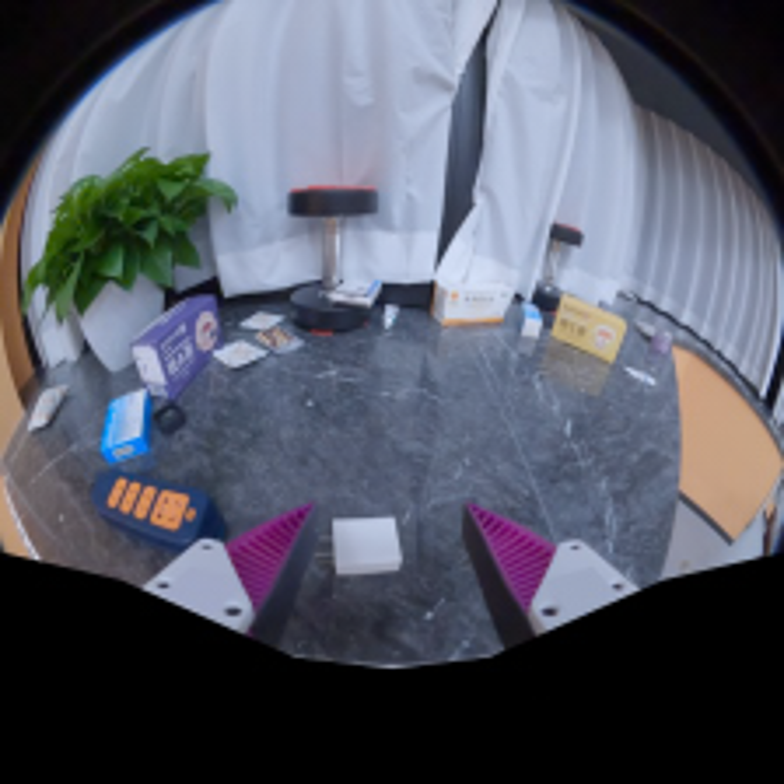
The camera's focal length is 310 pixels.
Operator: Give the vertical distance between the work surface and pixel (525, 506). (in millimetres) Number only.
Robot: 0
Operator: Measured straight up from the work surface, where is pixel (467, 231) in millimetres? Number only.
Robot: 194
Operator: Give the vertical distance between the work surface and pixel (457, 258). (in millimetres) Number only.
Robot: 129
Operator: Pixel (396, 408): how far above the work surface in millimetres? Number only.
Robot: 0
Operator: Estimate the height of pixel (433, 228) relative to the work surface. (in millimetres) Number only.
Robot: 193
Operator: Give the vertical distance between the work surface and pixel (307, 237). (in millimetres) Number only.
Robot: 158
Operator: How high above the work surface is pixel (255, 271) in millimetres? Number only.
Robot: 95
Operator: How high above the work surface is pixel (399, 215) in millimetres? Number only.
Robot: 212
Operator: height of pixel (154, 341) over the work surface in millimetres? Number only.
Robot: 94
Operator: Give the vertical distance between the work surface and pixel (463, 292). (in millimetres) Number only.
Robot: 70
